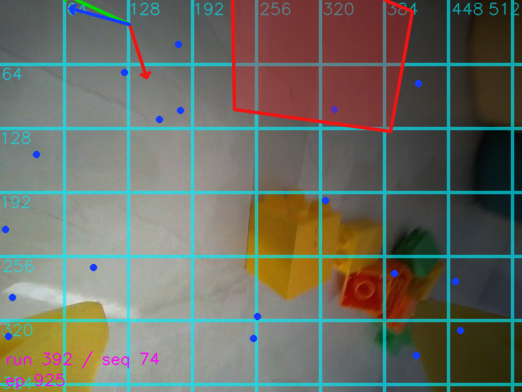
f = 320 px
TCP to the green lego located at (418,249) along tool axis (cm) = 16
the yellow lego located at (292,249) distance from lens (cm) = 14
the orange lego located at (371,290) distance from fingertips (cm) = 16
